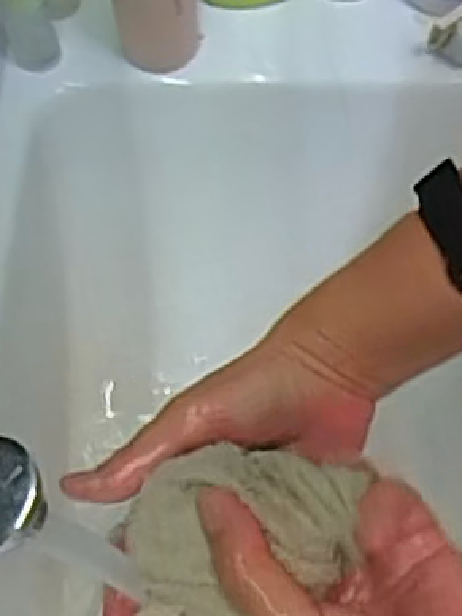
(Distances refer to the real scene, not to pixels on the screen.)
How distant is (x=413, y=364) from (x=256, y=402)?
0.232 ft

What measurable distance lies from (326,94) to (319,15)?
0.056 m

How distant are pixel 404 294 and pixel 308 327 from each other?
1.73 inches

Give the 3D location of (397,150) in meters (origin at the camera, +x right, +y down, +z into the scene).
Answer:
(0.102, -0.096, 0.587)

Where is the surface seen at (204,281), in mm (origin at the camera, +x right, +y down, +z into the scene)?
(-17, -17, 616)

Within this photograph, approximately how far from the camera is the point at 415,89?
22.32 inches

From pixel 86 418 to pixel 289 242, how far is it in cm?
16.9

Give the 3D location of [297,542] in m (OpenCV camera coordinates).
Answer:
(0.024, 0.081, 0.352)

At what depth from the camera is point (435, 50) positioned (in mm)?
562

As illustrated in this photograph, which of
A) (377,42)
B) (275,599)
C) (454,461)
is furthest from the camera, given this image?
(377,42)

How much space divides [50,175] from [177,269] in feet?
0.323

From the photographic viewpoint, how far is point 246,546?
0.352 m

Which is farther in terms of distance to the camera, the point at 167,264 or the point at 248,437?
the point at 167,264

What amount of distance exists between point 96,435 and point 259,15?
0.924ft

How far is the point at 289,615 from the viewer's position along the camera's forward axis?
1.123ft

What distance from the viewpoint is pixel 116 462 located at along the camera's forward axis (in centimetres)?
40.8

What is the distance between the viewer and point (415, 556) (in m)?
0.371

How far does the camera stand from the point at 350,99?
1.862 feet

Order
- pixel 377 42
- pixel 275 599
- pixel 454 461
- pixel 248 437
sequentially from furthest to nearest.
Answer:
pixel 377 42 → pixel 454 461 → pixel 248 437 → pixel 275 599

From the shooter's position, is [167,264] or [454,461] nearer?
[454,461]

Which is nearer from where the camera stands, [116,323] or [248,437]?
[248,437]

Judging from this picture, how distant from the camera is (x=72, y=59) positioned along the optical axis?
0.569 m

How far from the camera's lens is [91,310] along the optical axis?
612 millimetres
